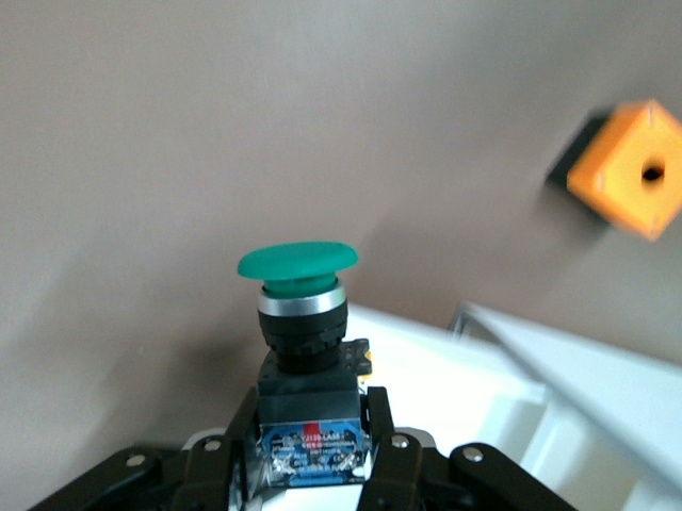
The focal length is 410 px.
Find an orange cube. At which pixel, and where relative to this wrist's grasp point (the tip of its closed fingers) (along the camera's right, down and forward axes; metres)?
(631, 167), offset (0.230, -0.128, 0.148)

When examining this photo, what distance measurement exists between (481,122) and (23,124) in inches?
14.17

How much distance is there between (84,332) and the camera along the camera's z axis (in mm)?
351

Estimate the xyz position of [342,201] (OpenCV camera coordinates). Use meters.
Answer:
(-0.001, -0.047, 0.353)

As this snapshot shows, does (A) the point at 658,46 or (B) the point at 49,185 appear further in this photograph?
(A) the point at 658,46

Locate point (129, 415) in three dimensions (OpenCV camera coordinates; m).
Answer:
(-0.197, 0.146, 0.375)

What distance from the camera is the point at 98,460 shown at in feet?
1.255

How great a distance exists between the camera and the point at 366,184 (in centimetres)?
35.2

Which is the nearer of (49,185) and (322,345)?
(322,345)

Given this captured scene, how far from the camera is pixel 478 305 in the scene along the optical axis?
1.294 ft

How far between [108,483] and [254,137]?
0.277 metres

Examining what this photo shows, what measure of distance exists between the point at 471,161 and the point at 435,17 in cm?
11.8

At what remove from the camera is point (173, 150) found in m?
0.325

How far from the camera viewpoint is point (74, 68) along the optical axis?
30.1 cm

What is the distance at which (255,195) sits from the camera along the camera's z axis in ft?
1.123

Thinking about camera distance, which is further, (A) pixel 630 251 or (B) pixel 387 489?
(A) pixel 630 251

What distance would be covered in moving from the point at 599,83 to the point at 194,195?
0.359 metres

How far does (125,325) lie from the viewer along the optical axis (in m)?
0.355
